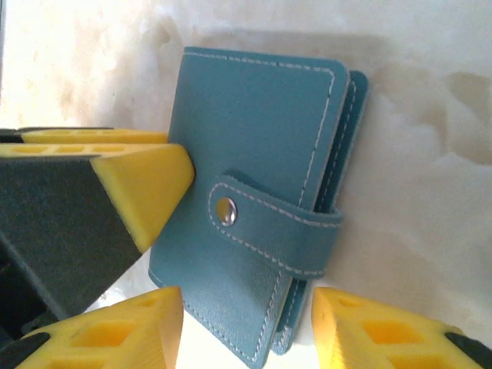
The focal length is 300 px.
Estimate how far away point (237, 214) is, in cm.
10.0
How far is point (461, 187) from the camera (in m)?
0.081
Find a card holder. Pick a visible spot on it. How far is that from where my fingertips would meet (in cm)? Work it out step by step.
Where the fingertips would meet: pixel (248, 302), depth: about 9.3 cm
Card holder: pixel (257, 117), depth: about 9.7 cm
Ahead = object depth - fingertip depth = 9.7 - 9.3 = 0.4 cm
Right of the fingertips: about 0.3 cm
Down from the fingertips: about -5.8 cm
Total distance = sqrt(ahead^2 + right^2 + down^2) = sqrt(0.4^2 + 0.3^2 + (-5.8)^2) = 5.8 cm
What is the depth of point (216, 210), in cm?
10.6
